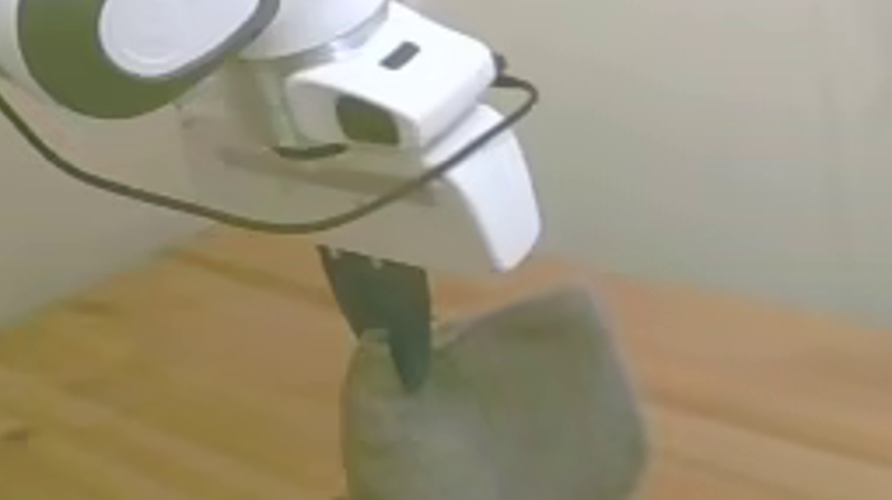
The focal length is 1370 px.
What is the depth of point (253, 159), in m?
0.702
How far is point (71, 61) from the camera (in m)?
0.530
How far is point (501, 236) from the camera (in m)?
0.630
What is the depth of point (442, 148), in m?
0.611
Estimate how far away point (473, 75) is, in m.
0.624
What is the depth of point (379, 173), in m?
0.653
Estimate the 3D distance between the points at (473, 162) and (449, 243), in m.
0.051
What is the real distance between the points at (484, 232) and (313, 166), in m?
0.103
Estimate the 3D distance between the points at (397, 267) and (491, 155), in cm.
10.4
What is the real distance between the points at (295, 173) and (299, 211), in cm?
2.5
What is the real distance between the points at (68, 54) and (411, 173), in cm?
17.8
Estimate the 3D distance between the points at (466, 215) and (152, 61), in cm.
16.5
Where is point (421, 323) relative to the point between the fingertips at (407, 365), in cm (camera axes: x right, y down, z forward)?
0.8, -2.6, -1.7
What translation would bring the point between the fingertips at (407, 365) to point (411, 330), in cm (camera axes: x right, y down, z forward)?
0.3, -2.4, -2.5
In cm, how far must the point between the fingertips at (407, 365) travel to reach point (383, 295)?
6.1
